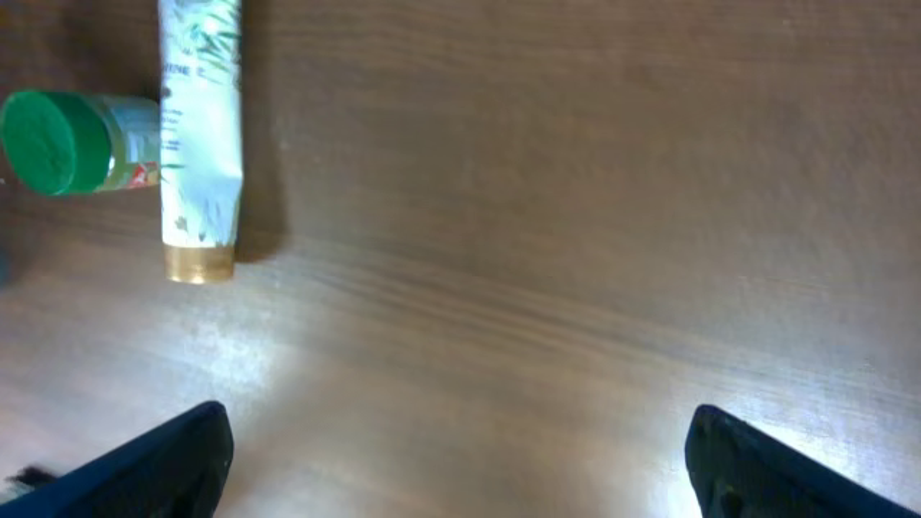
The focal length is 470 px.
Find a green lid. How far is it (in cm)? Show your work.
Position in the image: (52, 128)
Edges: (55, 92), (55, 193)
Size in the image = 193 - 92 = 101 px
True size ≈ 6.4 cm
Distance = focal length * true size / size in the image = 470 * 6.4 / 101 = 29.8 cm
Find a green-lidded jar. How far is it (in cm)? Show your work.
Position in the image: (81, 138)
Edges: (79, 94), (79, 193)
Size in the image = 193 - 94 = 99 px
True size ≈ 6.5 cm
Distance = focal length * true size / size in the image = 470 * 6.5 / 99 = 30.9 cm
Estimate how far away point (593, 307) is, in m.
0.30
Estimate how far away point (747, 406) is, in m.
0.28
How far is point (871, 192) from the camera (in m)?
0.24
